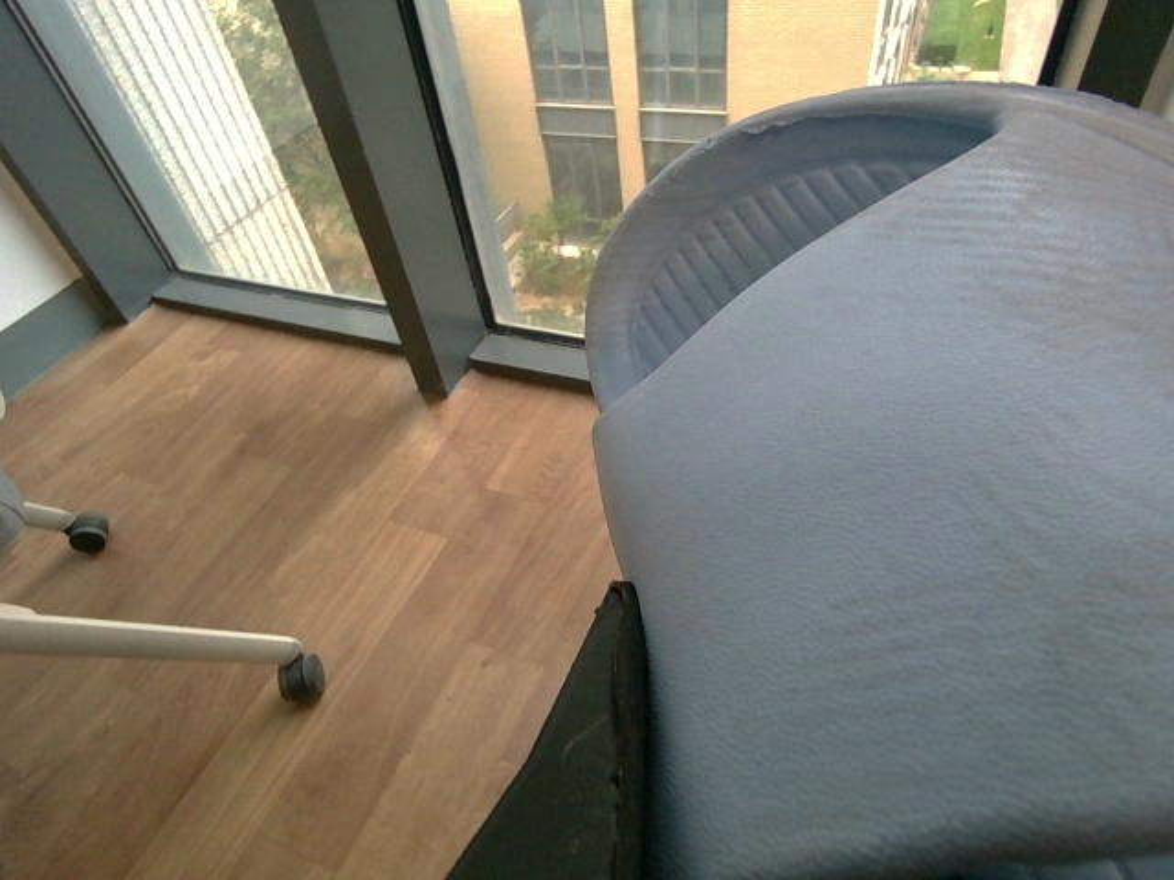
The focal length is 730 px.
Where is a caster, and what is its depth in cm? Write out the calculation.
Position in the image: (303, 677)
Endpoints: (277, 679), (325, 679)
Apparent span = 325 - 277 = 48 px
True span: about 5.3 cm
Depth = focal length * true span / apparent span = 730 * 5.3 / 48 = 80.6 cm
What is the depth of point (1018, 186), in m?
0.088
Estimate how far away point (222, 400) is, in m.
1.315
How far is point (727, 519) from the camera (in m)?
0.078
